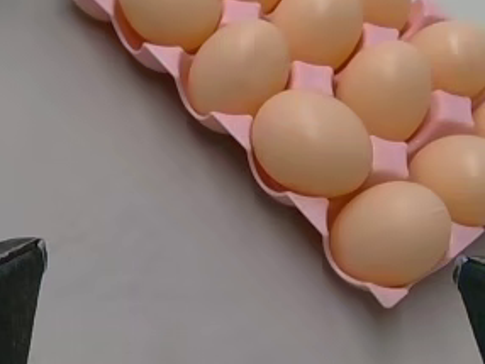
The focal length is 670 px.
Hey, how wide's the corner egg at (238, 70)? Use a full sentence. The physical width of the corner egg at (238, 70) comes out to 4.0 cm.
Estimate the camera's range to the corner egg at (238, 70). Use a full sentence. The depth of the corner egg at (238, 70) is 27.0 cm.
